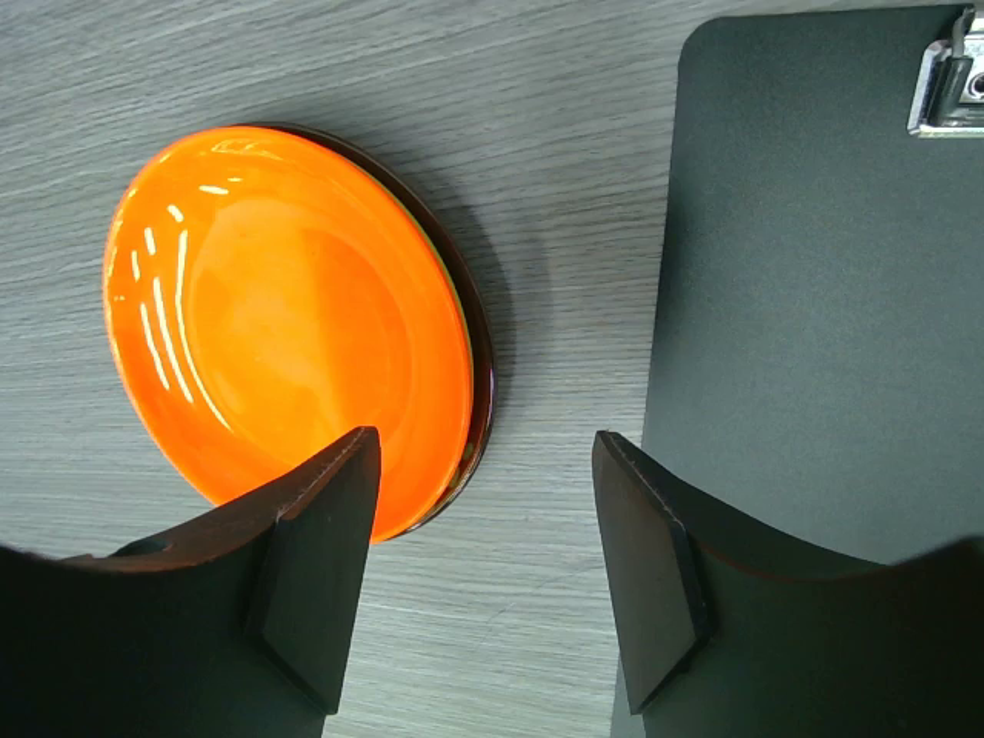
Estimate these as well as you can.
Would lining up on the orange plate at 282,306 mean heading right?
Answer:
No.
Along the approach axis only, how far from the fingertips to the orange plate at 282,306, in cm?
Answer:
~7.6cm.
